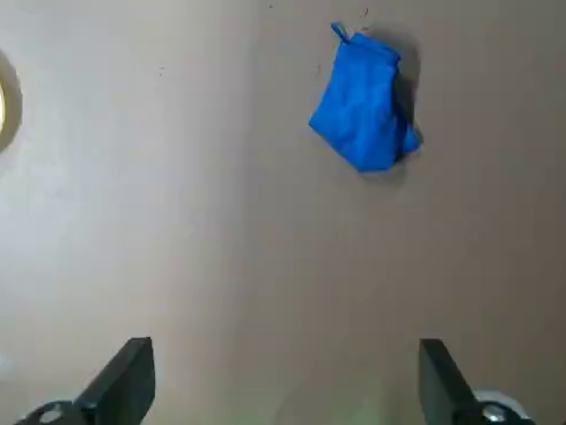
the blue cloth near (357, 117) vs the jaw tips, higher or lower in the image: higher
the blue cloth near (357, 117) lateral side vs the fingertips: right
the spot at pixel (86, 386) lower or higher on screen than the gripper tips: lower
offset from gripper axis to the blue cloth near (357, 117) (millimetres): 59 to the right, then 92 up
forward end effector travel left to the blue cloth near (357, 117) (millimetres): 404
